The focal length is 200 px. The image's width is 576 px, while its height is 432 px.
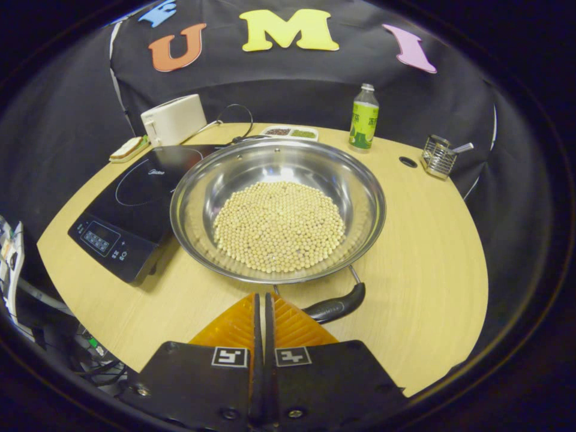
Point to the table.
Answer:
(426,252)

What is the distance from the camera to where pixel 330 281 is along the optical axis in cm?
22.5

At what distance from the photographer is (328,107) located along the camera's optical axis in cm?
61.1

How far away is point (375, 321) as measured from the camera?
182 millimetres

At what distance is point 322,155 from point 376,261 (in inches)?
8.18

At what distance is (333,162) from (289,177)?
0.275 feet

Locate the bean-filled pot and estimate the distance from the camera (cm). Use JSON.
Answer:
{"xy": [277, 216], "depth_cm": 28.1}

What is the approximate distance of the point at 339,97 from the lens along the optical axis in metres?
0.571

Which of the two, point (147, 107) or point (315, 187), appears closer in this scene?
point (315, 187)

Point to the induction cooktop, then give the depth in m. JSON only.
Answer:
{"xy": [132, 207], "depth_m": 0.227}

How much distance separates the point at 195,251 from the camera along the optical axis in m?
0.178

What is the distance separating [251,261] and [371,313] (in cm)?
17.0

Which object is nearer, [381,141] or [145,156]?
[145,156]

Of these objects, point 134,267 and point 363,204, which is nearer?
point 134,267

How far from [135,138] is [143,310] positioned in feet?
2.196

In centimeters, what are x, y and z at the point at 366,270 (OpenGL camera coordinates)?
(10.7, -8.0, -23.5)

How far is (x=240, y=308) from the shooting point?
0.113m

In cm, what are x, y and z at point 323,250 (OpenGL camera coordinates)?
(4.6, -5.0, -24.2)

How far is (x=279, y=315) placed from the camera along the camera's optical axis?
109 mm

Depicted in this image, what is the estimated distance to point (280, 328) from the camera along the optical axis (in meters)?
0.094
